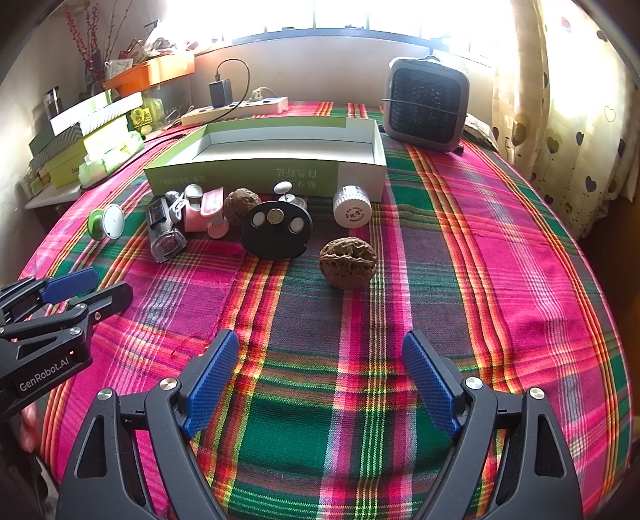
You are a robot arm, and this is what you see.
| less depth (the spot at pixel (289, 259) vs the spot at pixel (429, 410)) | the spot at pixel (429, 410) |
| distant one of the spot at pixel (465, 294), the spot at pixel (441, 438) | the spot at pixel (465, 294) |
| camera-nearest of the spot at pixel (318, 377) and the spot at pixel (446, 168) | the spot at pixel (318, 377) |
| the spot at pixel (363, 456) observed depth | 80 millimetres |
